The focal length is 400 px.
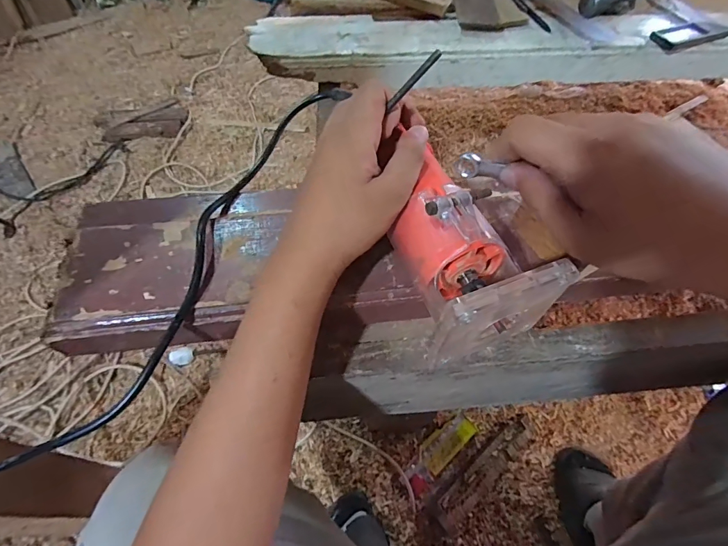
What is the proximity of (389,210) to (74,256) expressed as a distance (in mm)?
250

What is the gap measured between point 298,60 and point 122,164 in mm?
820

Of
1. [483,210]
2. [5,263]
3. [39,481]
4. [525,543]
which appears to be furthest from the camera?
[5,263]

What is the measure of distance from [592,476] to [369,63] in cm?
81.3

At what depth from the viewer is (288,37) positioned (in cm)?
52.0

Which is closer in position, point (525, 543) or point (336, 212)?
point (336, 212)

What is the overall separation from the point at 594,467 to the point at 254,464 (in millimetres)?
746

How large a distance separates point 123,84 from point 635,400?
163.1cm

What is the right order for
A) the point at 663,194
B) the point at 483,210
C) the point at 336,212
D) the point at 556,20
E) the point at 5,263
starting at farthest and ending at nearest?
the point at 5,263
the point at 556,20
the point at 483,210
the point at 336,212
the point at 663,194

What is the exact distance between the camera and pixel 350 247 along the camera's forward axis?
26.8 cm

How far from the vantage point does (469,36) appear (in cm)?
53.7

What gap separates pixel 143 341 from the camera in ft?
1.06

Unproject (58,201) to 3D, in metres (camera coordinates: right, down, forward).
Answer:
(-0.768, -0.185, 1.048)

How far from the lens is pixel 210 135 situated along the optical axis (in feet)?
3.83

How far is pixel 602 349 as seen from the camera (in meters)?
0.35

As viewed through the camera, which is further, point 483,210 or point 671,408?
point 671,408

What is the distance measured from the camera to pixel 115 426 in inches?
31.30

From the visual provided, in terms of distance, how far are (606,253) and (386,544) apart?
2.252ft

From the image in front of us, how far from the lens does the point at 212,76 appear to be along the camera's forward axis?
4.342 ft

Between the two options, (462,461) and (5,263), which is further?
(5,263)

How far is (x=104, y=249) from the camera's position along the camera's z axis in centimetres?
33.4

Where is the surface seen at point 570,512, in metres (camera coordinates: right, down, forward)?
(0.380, 0.433, 0.758)

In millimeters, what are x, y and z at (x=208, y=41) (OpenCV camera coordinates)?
(-556, -834, 1414)
